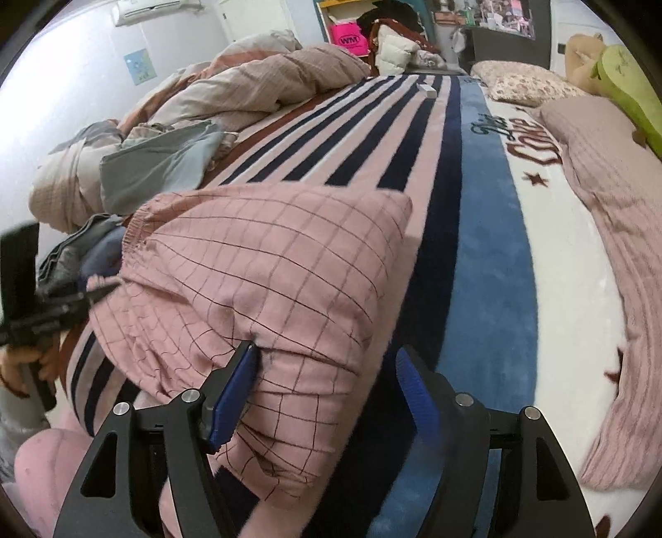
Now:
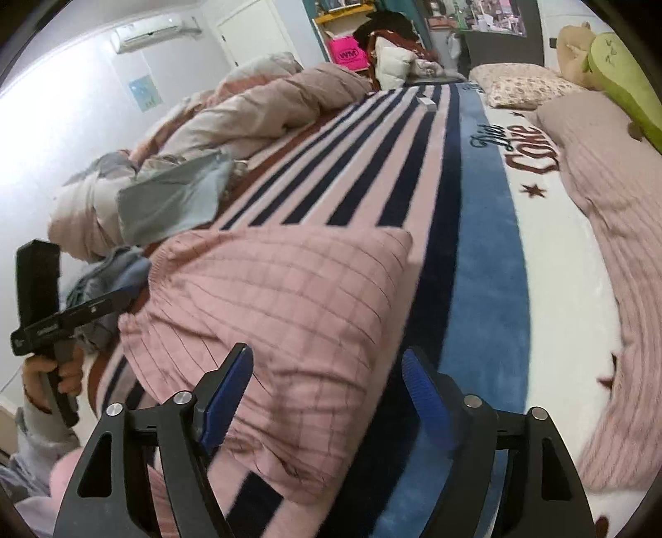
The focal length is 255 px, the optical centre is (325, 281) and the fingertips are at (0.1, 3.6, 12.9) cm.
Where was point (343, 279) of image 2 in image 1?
[334, 241]
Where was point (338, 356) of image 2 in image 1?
[325, 332]
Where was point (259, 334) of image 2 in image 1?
[234, 302]
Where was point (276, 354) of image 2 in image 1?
[253, 327]
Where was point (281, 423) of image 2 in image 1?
[256, 410]
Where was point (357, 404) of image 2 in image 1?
[347, 389]
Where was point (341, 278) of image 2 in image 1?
[332, 240]
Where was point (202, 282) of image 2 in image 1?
[177, 244]
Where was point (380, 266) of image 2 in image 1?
[377, 230]
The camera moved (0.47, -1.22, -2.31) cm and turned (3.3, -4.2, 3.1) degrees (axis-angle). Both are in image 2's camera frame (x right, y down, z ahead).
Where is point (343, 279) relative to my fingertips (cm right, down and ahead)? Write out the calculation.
In image 1: (334, 241)
Lens distortion: small
Without the rotation = (334, 241) rotated by (-3.3, 4.2, -3.1) degrees = (351, 255)
Parallax in y = 255 - 279 = -24 px
Pixels from centre = 255 - 281 = -26 px
Depth = (focal length × move down - pixels from centre × move ahead) / parallax = (255 × (-1.22) - (-26) × (-2.31)) / (-24) = (-311.1 - 60.06) / (-24) = -371.16 / (-24) = 15.5 cm
Right of the camera = (x - centre x) × depth / focal length = (343 - 325) × 15.5 / 255 = 1.1 cm
Down from the camera = (y - centre y) × depth / focal length = (279 - 281) × 15.5 / 255 = -0.1 cm
Offset = (right, down, depth) - fingertips = (1.1, -0.1, 15.5) - (0.1, 3.6, 12.9) = (1.0, -3.7, 2.6) cm
Is that point where the fingertips would close? no
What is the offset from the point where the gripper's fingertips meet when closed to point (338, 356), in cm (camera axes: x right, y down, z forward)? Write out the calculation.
In image 1: (325, 332)
Lens distortion: small
Without the rotation = (325, 332) rotated by (-3.3, 4.2, -3.1) degrees = (347, 347)
Parallax in x = 347 - 338 = 9 px, too small to triangulate
Estimated depth ≈ 13.0 cm
Right of the camera ≈ 0.7 cm
Down from the camera ≈ 4.0 cm
Offset = (right, down, depth) - fingertips = (0.7, 4.0, 13.0) - (0.1, 3.6, 12.9) = (0.6, 0.4, 0.1) cm
Is that point where the fingertips would close? yes
